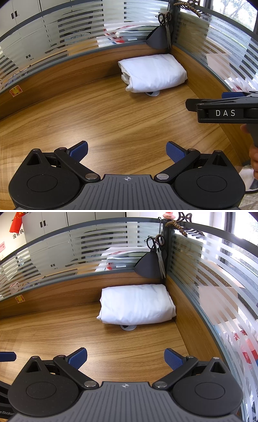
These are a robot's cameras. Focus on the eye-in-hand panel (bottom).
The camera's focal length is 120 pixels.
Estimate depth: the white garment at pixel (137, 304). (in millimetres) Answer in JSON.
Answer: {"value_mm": 384}
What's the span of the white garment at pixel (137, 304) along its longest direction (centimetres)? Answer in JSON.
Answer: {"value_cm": 23}
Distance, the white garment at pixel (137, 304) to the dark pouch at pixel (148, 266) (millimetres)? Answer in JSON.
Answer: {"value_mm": 152}
